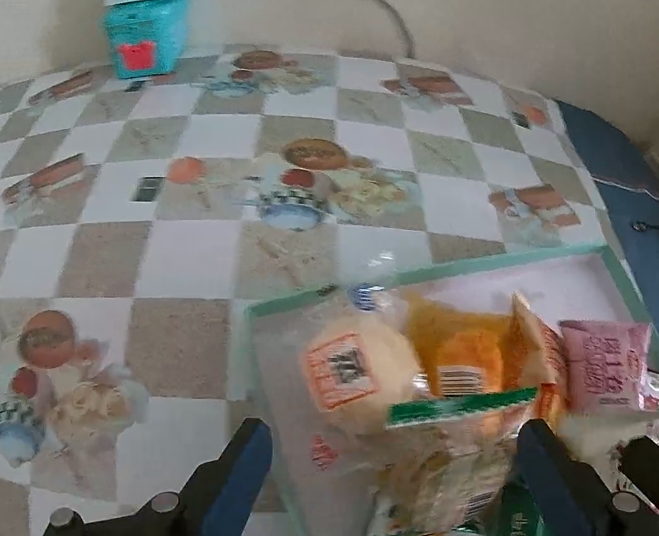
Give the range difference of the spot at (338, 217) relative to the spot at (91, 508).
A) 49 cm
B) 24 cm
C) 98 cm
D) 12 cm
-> D
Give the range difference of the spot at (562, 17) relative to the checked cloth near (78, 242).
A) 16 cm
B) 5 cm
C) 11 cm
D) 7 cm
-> C
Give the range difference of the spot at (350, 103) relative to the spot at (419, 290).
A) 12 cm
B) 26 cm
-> A
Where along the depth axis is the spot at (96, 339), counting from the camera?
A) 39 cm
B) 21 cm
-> B
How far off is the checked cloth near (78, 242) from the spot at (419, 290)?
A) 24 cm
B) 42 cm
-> A
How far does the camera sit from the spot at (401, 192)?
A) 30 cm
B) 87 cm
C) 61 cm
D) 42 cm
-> A
